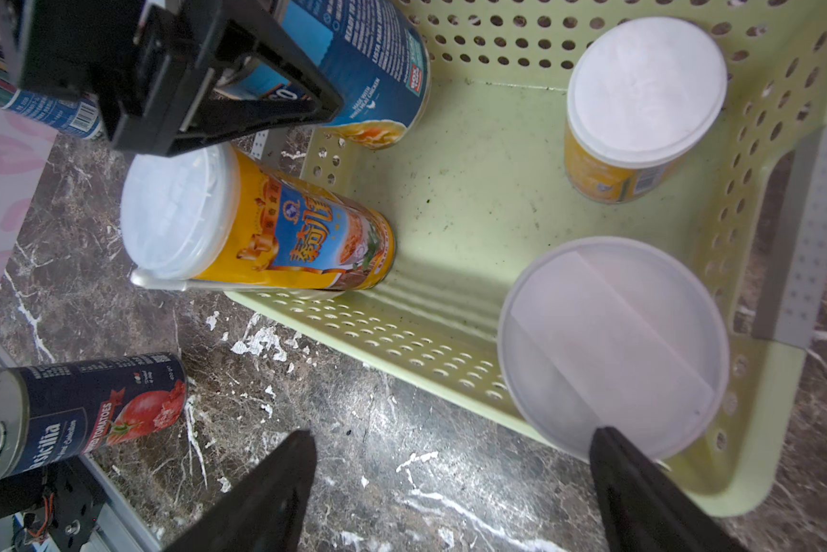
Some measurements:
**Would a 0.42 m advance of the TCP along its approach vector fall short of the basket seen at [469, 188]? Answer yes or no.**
no

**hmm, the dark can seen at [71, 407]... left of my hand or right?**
left

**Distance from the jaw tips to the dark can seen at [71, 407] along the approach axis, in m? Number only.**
0.110

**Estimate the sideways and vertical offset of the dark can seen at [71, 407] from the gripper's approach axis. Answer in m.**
left by 0.292, down by 0.113

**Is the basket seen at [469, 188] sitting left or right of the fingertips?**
right

